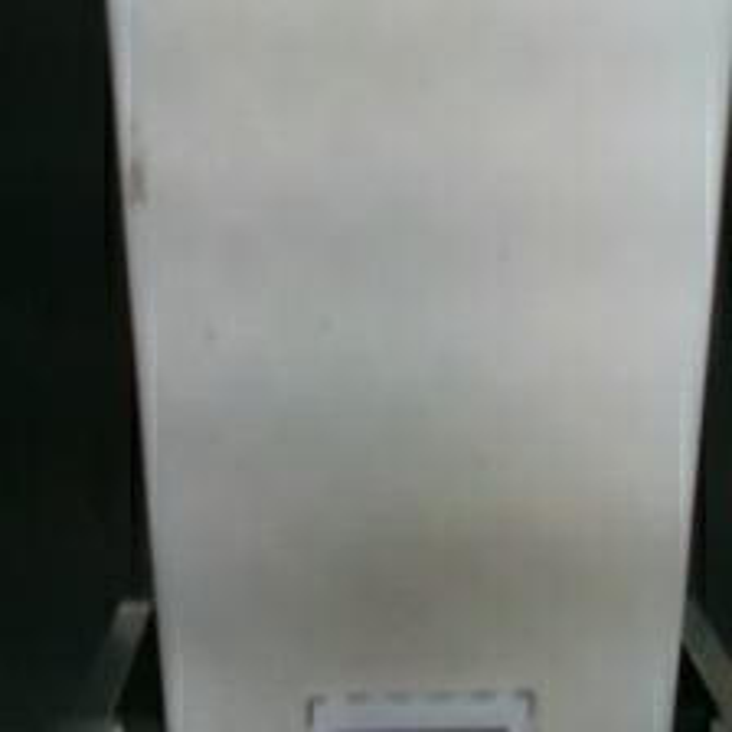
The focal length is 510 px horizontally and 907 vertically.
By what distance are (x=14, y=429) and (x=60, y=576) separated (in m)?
0.04

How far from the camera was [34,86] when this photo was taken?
0.19m

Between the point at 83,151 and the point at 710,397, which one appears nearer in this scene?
the point at 83,151

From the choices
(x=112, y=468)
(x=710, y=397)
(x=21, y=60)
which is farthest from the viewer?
(x=710, y=397)

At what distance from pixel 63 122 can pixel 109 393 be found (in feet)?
0.20

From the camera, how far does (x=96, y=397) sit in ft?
0.69

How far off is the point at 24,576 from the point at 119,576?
1.52 inches

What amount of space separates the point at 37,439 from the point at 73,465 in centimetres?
1.5

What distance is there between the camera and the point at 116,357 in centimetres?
21.0

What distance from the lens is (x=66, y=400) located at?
21.1cm

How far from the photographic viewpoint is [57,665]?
227 millimetres

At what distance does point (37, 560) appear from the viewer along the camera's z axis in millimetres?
219

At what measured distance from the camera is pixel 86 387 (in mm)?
211

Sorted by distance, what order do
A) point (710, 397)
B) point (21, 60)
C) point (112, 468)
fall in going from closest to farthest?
point (21, 60) → point (112, 468) → point (710, 397)

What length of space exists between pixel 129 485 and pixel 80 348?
0.04 metres

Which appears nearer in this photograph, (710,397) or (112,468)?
(112,468)

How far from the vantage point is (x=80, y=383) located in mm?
210

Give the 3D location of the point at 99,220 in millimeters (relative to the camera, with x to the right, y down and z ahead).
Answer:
(-106, -31, 202)

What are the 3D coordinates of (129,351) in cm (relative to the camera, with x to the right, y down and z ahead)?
(-9.8, -0.2, 21.0)

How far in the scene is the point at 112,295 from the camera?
206mm

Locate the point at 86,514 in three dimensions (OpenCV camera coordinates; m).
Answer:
(-0.120, 0.037, 0.219)
